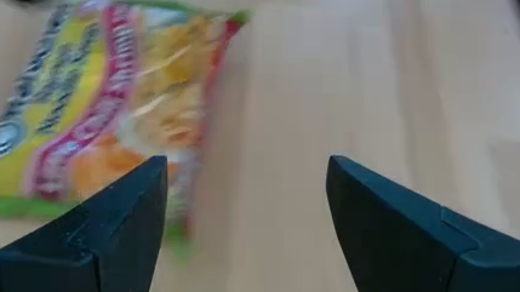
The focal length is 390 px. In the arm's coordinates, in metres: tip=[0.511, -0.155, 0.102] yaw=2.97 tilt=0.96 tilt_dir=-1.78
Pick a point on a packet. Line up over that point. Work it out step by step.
Packet: at (109, 110)
Where the gripper would land: (219, 260)
Error right in the image ≈ -0.057 m
Error up in the image ≈ 0.060 m
Image right, in the arm's axes = (cos(yaw), sin(yaw)) = (cos(2.97), sin(2.97)) = (-0.985, 0.171)
Image up, in the arm's axes = (-sin(yaw), cos(yaw)) = (-0.171, -0.985)
Move = error right · image right + error up · image up = -0.057 · (-0.985, 0.171) + 0.060 · (-0.171, -0.985) = (0.046, -0.069) m
Goal = tip + move = (0.511, -0.155) + (0.046, -0.069) = (0.557, -0.224) m
Length of the move = √(0.046² + (-0.069)²) = 0.083 m
Already lined up (within 0.02 m)? 0.083 ≥ 0.02, so no
